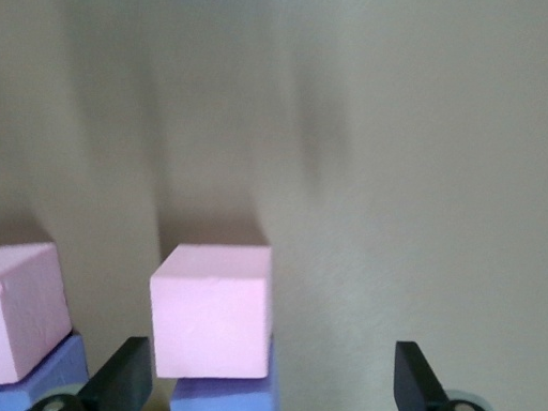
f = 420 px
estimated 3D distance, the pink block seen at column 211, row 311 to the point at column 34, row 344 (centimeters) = 12.3
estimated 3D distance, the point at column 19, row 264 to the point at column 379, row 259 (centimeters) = 22.1
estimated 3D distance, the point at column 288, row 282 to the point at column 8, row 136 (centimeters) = 20.1
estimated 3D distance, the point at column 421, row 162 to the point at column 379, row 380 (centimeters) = 16.0
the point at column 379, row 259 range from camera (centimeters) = 27.7
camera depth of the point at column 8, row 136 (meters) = 0.268
